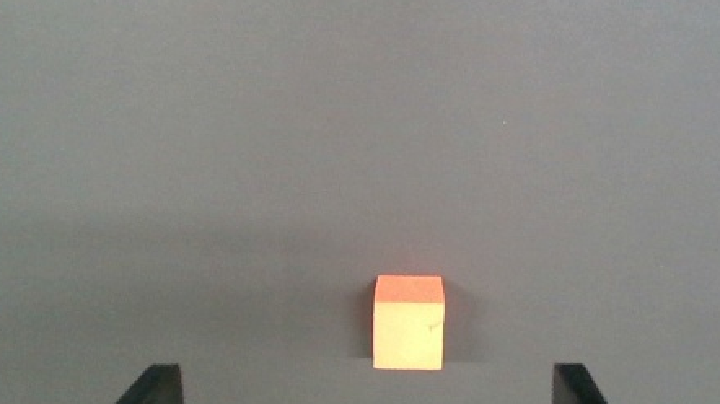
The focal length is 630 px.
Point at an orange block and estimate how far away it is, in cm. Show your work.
Pixel: (409, 300)
Endpoints: (408, 276), (408, 368)
Size in pixels = 368 - 276 = 92 px
Actual size ≈ 8.2 cm
Distance = focal length × actual size / size in pixels = 630 × 8.2 / 92 = 56.2 cm
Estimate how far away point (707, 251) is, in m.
0.578
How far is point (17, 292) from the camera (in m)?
0.608
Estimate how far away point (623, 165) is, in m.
0.565
